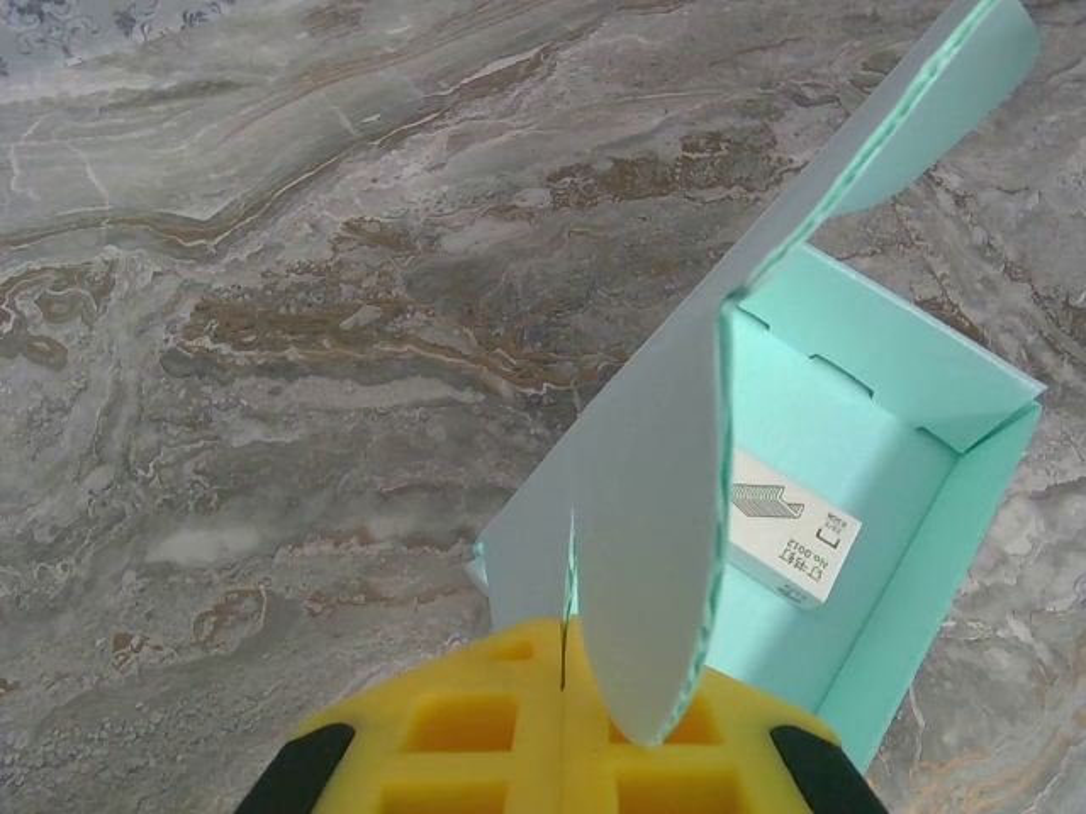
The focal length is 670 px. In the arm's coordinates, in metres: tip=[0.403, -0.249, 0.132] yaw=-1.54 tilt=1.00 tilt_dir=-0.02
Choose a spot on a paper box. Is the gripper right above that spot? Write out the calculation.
Paper box: pixel (789, 356)
Going straight down, the gripper lands at: (533, 736)
Gap right in the picture: about 0.094 m
Gap up in the picture: about 0.129 m
Picture right, in the arm's axes = (cos(yaw), sin(yaw)) = (cos(-1.54), sin(-1.54)) = (0.031, -1.000)
Picture up, in the arm's axes = (-sin(yaw), cos(yaw)) = (1.000, 0.031)
Move = gap right * picture right + gap up * picture up = 0.094 * (0.031, -1.000) + 0.129 * (1.000, 0.031) = (0.132, -0.090) m
Target = tip + move = (0.403, -0.249) + (0.132, -0.090) = (0.535, -0.339) m
Distance to move = sqrt(0.132^2 + (-0.090)^2) = 0.160 m
Lined up (within 0.02 m)? 0.160 >= 0.02, so no
